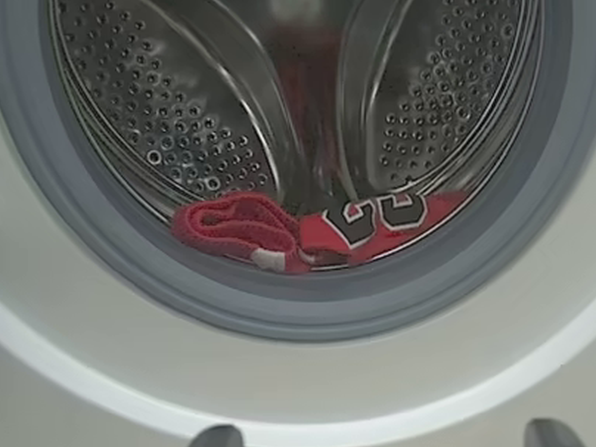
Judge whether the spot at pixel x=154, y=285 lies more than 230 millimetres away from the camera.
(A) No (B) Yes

(B)

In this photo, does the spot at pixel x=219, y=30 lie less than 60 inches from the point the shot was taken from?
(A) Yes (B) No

(A)

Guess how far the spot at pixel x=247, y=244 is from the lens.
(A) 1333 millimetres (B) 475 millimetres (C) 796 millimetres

(B)

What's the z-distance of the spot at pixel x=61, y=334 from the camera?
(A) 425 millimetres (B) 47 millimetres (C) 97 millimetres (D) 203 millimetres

(A)

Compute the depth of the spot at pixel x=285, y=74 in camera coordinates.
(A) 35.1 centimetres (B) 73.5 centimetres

(B)

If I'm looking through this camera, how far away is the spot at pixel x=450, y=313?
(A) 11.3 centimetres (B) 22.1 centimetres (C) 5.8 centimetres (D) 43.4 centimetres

(D)

